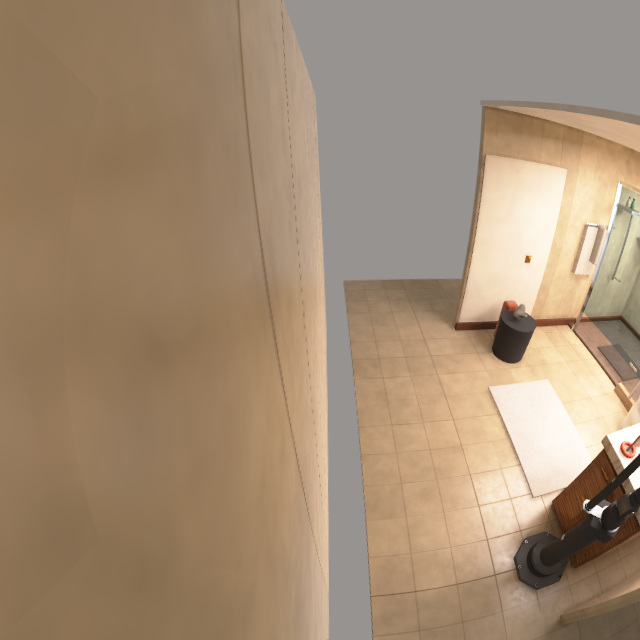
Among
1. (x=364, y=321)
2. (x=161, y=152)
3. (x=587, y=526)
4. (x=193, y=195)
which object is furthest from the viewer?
(x=364, y=321)

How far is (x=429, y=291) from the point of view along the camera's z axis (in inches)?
183.44

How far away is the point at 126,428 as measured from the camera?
7.0 centimetres

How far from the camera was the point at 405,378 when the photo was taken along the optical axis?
327.2 cm

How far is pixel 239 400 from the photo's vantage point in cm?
17.7

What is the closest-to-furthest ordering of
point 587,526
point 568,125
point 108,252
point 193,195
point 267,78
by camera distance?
1. point 108,252
2. point 193,195
3. point 267,78
4. point 587,526
5. point 568,125

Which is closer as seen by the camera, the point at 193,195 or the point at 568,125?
the point at 193,195

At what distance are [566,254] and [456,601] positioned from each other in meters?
3.909

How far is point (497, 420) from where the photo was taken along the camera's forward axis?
2710mm

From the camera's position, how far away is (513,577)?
1515 millimetres

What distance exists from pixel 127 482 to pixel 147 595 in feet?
0.119

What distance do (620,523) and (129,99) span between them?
2.173 metres

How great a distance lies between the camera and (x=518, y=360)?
3289 millimetres

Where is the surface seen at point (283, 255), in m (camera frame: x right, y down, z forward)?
(-0.043, -0.076, 0.378)

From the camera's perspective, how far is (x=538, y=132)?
8.044ft

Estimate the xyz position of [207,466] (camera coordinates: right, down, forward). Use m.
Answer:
(-0.047, 0.061, 0.121)

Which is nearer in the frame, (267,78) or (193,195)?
(193,195)

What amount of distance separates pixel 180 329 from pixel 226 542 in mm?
106

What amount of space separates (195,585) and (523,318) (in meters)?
3.916

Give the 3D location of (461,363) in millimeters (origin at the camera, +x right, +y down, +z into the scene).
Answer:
(1579, 485, 3389)

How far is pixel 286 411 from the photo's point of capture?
35.8 cm

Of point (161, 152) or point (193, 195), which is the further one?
point (193, 195)

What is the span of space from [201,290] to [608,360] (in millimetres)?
4820
